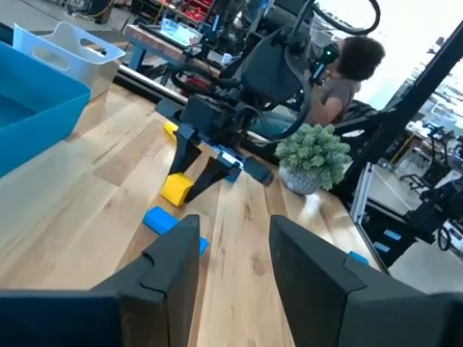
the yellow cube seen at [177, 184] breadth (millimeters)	32
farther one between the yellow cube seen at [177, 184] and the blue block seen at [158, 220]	yellow cube
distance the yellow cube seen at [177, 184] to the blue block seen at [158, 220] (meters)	0.070
